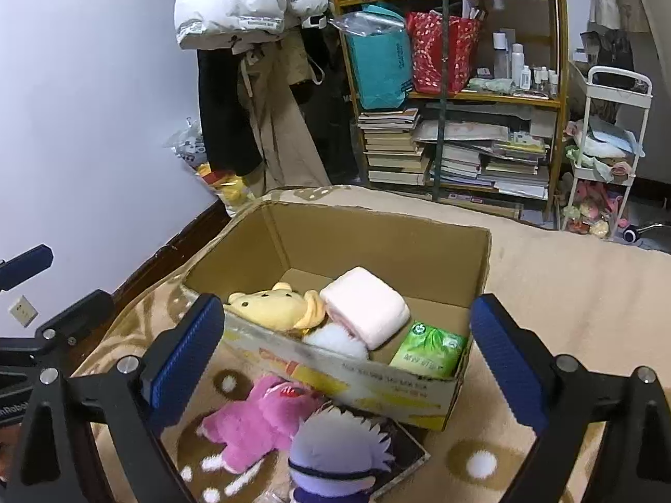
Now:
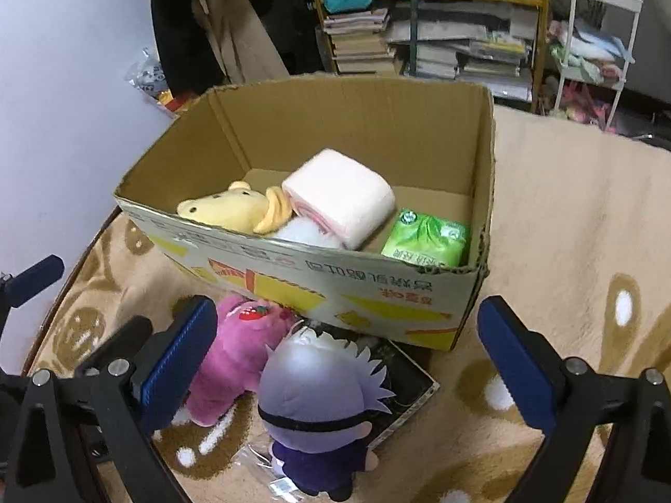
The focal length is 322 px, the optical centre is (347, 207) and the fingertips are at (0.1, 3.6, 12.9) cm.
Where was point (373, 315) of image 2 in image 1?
[384, 402]
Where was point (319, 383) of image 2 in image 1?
[339, 445]
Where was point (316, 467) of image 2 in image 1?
out of view
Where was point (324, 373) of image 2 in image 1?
[343, 438]
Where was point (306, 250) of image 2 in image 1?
[340, 356]
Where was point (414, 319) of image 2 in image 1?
[414, 407]
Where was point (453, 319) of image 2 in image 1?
[442, 409]
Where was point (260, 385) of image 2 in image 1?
[292, 445]
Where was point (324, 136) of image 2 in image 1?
[356, 252]
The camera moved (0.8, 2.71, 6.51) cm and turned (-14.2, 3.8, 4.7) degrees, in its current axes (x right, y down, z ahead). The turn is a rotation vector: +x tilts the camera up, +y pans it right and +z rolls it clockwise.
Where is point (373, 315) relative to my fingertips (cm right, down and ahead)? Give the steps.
Match in image 1: (384, 402)
Lens distortion: too large to triangulate
Depth by eye ~ 17.2 cm
Right of the camera ~ 1.5 cm
Down from the camera ~ 6.0 cm
Offset = (right, down, depth) - fingertips = (1.5, 6.0, 17.2) - (0.1, 3.6, 12.9) = (1.4, 2.4, 4.3) cm
Would closing now pinch that exact spot? no
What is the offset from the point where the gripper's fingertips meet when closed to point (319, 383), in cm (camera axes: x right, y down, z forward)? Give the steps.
Match in image 1: (339, 445)
Lens distortion: too large to triangulate
Depth by eye ~ 14.3 cm
Right of the camera ~ -1.4 cm
Down from the camera ~ 8.8 cm
Offset = (right, down, depth) - fingertips = (-1.4, 8.8, 14.3) - (0.1, 3.6, 12.9) = (-1.5, 5.2, 1.4) cm
Would closing now pinch that exact spot? no
